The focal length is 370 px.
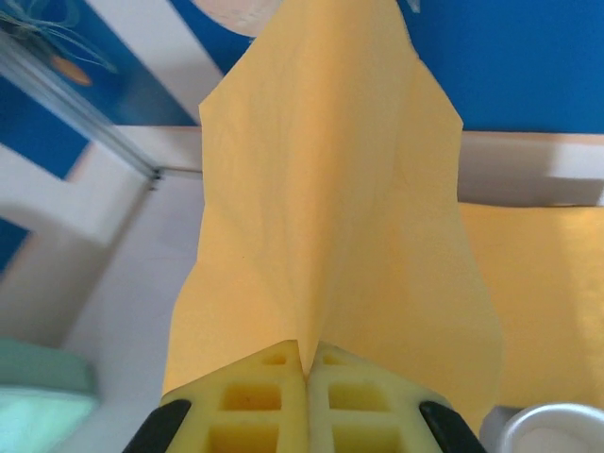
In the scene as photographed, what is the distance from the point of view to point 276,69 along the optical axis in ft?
0.362

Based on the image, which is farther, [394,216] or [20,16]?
[20,16]

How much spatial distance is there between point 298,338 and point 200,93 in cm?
51.4

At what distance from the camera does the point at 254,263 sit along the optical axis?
12.2 cm

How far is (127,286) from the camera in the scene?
697 mm

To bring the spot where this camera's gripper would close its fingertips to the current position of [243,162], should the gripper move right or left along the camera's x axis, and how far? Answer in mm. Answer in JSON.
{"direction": "left", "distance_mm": 21}

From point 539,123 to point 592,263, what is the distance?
14.6 cm

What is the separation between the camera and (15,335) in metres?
0.683

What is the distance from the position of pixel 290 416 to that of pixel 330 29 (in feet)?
0.281

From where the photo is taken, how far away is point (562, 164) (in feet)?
1.285

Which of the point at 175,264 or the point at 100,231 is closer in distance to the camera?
the point at 175,264

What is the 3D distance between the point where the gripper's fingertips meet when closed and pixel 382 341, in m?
0.029

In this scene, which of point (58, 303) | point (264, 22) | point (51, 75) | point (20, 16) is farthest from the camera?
point (58, 303)

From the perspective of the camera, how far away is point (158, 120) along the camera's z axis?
25.61 inches

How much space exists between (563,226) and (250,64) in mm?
392

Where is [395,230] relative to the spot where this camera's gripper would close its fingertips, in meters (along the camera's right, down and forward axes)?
(0.029, -0.032, 0.024)

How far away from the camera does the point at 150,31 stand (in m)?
0.446

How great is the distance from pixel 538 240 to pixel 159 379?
0.548 meters

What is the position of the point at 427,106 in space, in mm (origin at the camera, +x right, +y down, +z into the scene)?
(42, -40, 123)

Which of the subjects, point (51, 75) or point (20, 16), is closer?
point (20, 16)

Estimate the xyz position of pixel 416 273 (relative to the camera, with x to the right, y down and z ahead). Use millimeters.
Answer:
(38, 15, 120)

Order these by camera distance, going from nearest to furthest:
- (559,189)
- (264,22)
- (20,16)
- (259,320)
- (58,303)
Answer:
(259,320), (264,22), (559,189), (20,16), (58,303)

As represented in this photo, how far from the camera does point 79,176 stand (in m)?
0.736

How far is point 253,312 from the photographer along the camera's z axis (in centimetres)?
11.9

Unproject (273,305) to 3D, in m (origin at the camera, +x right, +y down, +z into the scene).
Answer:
(-0.008, 0.024, 0.111)

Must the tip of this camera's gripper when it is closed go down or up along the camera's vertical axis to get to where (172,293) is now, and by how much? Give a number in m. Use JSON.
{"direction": "down", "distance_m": 0.082}

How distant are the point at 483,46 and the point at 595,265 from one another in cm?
23.5
